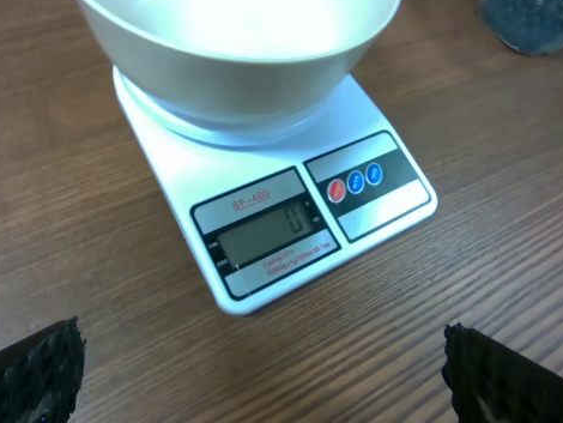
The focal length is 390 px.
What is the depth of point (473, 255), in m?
0.252
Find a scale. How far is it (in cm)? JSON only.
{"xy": [286, 205], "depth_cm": 22.1}
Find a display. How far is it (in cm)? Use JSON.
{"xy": [270, 230], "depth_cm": 21.3}
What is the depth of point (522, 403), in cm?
7.0
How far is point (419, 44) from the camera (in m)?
0.341
